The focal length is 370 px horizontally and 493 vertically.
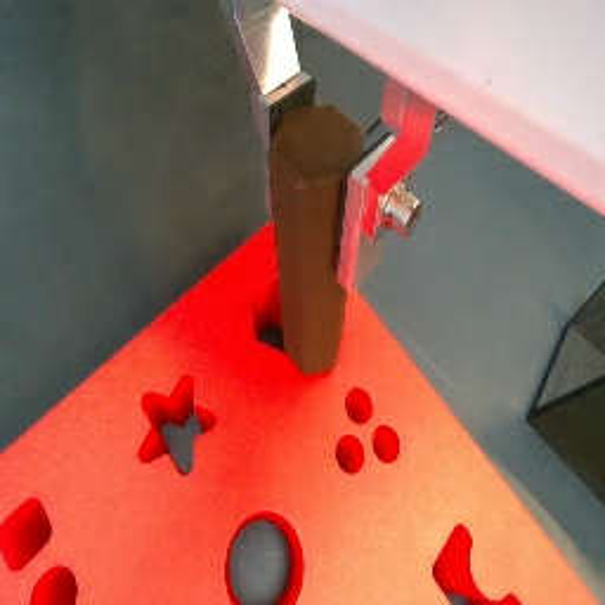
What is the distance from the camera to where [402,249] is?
0.985ft

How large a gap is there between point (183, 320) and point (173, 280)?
45 mm

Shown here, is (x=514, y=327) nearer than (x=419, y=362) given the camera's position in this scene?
No

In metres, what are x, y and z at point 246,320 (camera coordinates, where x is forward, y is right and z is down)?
(0.207, -0.027, 0.006)

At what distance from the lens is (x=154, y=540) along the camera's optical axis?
0.164 m

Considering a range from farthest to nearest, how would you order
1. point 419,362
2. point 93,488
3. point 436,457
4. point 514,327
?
point 514,327 → point 419,362 → point 436,457 → point 93,488

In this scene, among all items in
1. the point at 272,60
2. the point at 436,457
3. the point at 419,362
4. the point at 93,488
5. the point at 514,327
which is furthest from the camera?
the point at 514,327

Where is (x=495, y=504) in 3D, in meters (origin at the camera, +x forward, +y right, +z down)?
(0.190, 0.103, 0.078)

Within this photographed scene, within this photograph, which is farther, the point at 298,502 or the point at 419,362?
the point at 419,362

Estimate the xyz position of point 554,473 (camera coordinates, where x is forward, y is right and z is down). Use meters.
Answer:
(0.252, 0.178, 0.087)

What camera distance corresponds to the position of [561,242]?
0.327m

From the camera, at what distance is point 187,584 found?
160 millimetres

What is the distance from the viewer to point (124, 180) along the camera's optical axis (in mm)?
213

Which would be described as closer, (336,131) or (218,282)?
(336,131)

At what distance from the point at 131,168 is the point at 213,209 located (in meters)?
0.055

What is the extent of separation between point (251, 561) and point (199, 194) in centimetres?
16.9

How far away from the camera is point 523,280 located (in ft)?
1.007

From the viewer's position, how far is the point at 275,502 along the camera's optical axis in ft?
0.578

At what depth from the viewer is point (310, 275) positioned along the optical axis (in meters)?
0.139

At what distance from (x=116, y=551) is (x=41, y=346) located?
0.096 m

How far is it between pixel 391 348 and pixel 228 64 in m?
0.171

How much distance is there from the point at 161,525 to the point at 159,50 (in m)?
0.193

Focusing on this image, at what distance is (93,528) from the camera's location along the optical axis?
0.162 meters
